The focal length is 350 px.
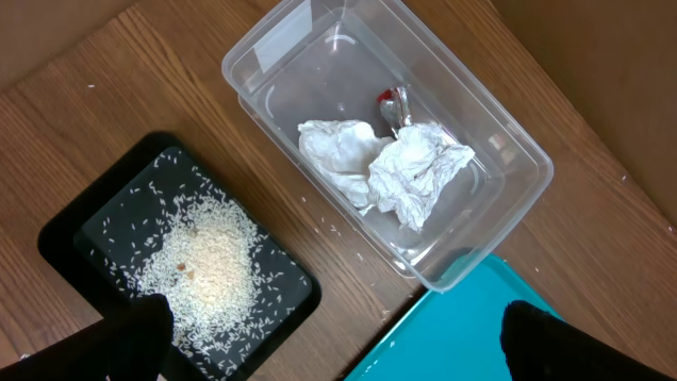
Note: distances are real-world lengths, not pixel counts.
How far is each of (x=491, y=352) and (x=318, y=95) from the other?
0.392 metres

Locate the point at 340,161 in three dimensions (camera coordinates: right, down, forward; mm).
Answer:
(2, -35, 420)

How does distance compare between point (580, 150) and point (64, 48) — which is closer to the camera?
point (64, 48)

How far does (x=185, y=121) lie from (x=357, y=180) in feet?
0.737

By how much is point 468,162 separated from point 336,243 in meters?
0.201

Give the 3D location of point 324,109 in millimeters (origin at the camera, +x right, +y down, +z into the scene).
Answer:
(-18, -103, 437)

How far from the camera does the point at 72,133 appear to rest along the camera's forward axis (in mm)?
411

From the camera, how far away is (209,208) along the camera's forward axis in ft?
1.364

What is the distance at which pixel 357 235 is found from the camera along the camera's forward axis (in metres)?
0.434

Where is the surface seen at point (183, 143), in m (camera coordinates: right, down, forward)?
(-0.189, -0.058, 0.421)

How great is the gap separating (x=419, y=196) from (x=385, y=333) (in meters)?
0.178

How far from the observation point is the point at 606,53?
39.1 centimetres

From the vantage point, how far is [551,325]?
0.250ft

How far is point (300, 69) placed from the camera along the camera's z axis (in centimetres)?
43.7

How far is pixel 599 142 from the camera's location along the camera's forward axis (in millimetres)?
475

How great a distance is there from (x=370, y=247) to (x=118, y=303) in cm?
30.5

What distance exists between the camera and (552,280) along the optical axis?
454 mm

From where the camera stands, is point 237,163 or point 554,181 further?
point 554,181

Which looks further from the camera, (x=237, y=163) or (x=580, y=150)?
(x=580, y=150)

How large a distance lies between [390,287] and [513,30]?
39.1 centimetres

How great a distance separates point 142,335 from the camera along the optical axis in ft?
0.266
